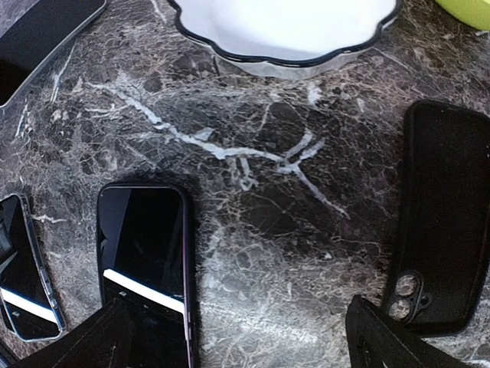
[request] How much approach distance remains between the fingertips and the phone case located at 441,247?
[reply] 3.5 cm
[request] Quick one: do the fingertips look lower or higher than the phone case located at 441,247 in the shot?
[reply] lower
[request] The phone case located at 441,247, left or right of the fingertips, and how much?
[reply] 12.6 cm right
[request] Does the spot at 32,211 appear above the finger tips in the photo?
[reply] yes
